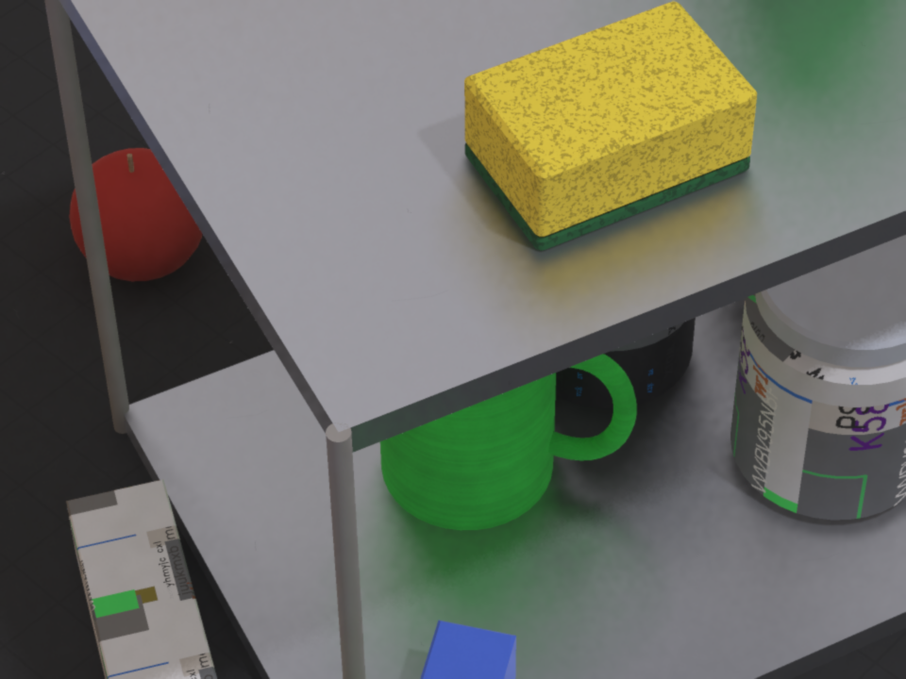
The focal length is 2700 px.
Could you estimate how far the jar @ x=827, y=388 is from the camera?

1122 millimeters

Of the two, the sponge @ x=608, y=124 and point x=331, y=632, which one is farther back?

point x=331, y=632

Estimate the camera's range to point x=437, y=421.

1138 millimeters

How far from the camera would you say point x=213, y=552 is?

1185 millimeters

